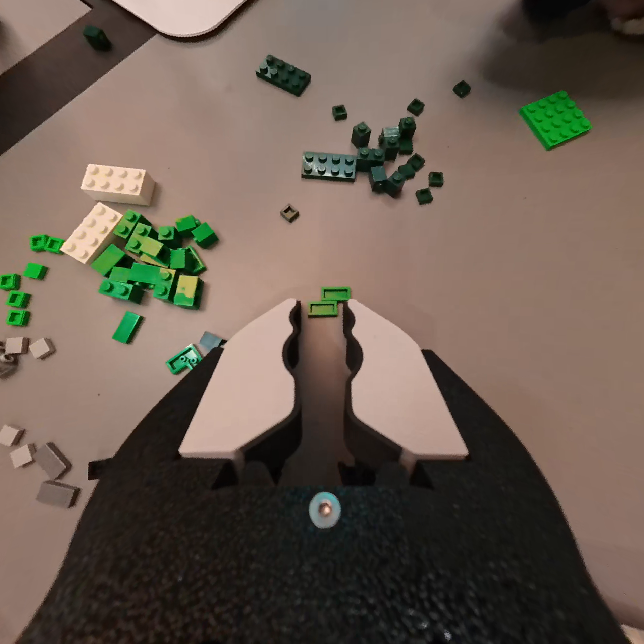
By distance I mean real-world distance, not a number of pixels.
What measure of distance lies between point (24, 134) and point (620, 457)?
0.376 metres

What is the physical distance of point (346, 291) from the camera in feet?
0.486

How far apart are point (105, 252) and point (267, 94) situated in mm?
138

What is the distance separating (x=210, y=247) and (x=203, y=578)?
14.5cm

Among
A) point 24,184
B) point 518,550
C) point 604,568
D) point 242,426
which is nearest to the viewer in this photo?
point 518,550

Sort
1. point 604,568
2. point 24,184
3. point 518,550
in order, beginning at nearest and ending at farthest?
1. point 518,550
2. point 604,568
3. point 24,184

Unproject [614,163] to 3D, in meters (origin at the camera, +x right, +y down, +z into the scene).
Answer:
(0.182, -0.098, 0.168)

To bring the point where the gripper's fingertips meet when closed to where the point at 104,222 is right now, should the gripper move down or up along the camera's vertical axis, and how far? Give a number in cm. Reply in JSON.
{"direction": "up", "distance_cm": 4.4}

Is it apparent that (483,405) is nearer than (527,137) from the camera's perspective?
Yes

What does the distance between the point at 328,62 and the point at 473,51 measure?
9.9 cm

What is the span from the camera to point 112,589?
0.040 meters

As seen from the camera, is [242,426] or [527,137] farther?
[527,137]

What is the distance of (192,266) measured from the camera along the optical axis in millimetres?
146

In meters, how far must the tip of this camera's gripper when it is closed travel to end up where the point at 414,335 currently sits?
0.052

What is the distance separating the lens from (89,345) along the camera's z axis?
5.54 inches

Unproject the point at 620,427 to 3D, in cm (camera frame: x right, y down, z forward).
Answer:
(15.1, 5.4, 13.7)

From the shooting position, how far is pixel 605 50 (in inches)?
7.29

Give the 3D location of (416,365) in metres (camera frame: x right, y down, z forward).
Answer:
(0.031, 0.014, 0.088)

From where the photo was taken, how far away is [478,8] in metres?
0.191

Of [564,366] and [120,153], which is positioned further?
[120,153]

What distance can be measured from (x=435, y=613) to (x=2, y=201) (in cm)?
25.7

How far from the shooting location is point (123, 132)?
16.6 cm

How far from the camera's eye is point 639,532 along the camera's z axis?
12.7cm

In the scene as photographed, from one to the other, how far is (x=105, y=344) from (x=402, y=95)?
23.2 centimetres

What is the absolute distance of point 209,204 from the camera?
0.158 meters

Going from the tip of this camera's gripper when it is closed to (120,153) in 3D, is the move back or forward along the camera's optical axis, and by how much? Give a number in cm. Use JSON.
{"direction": "forward", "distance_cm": 1.9}

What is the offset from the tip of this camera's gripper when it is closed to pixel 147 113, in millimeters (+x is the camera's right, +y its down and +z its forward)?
(-110, -121, 25)
